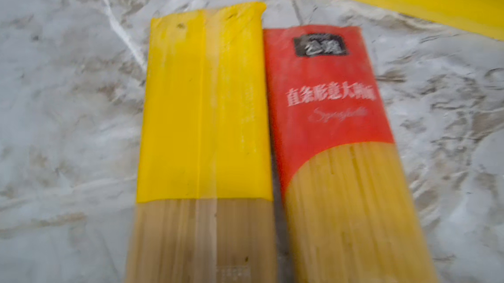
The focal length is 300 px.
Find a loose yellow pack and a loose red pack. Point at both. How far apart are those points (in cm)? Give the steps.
Loose yellow pack: at (201, 108), depth ≈ 18.7 cm
Loose red pack: at (338, 190), depth ≈ 17.4 cm
Difference across the image ≈ 9.5 cm
Depth difference = 18.7 - 17.4 = 1.3 cm
Straight-line distance = sqrt(difference across the image^2 + depth difference^2) = sqrt(9.5^2 + 1.3^2) = 9.6 cm
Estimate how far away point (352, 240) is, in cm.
16.4
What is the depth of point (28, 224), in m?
0.18
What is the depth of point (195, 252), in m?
0.15
